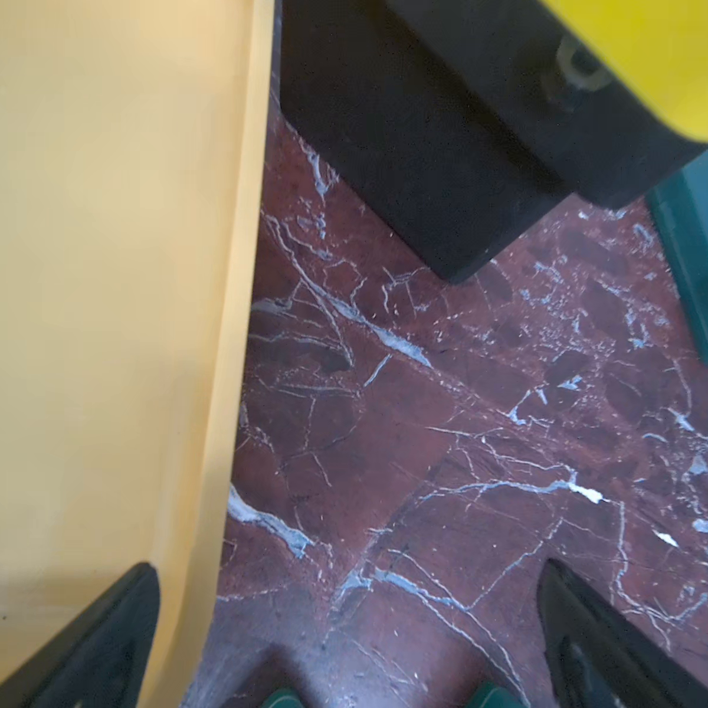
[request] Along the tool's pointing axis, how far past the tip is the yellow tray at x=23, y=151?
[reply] I'd say 14 centimetres.
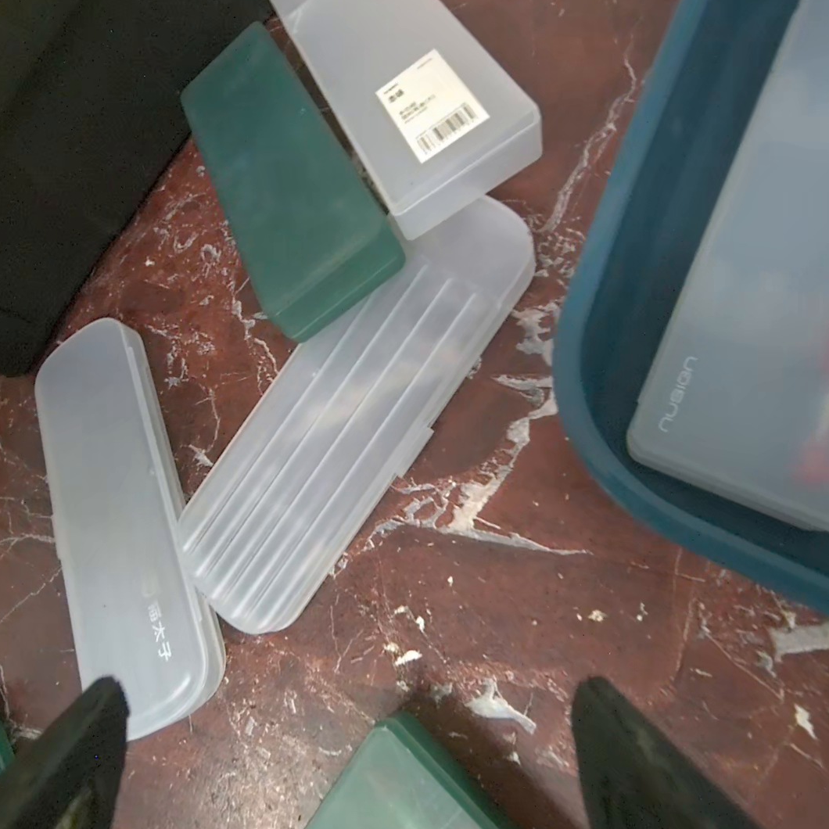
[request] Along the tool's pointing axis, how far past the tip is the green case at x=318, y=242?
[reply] I'd say 19 centimetres.
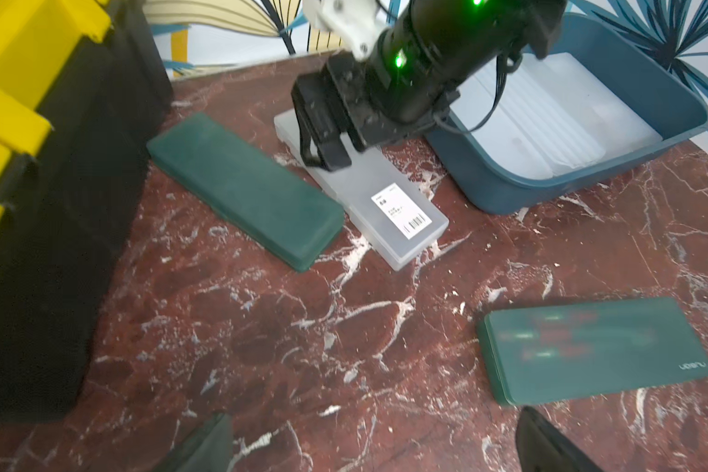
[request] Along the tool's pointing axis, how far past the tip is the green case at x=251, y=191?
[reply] I'd say 22 centimetres.
